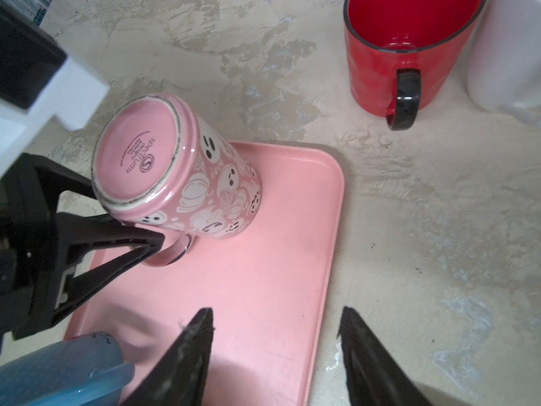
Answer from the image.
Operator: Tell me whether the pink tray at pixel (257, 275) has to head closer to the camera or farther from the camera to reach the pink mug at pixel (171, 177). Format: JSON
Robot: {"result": "closer"}
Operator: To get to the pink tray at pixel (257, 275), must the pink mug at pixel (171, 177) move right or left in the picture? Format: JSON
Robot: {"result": "right"}
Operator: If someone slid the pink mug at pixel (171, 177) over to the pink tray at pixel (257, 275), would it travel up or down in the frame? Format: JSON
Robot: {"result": "down"}
